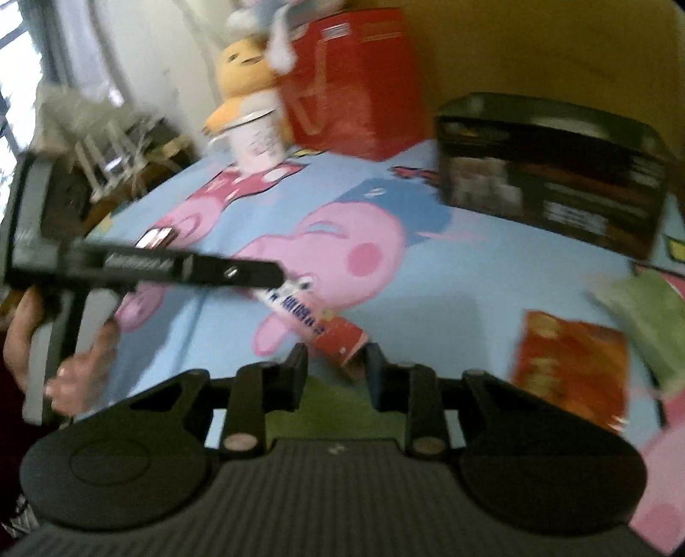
**Question:** Which is the far one, pixel (232, 122) or pixel (292, 194)?
**Answer:** pixel (232, 122)

**Question:** Give me the depth of pixel (314, 377). I need it in centimeters.
**Answer:** about 17.6 cm

**Question:** Depth estimate for pixel (435, 379), please. I need it in centimeters.
**Answer:** about 8.5 cm

**Question:** How far back from the lens is pixel (545, 266) in centimeters?
**Answer:** about 18.7 cm

**Question:** I'd like to know the distance between pixel (314, 377) and pixel (237, 306). I need it in centimeters.
**Answer:** about 9.9 cm

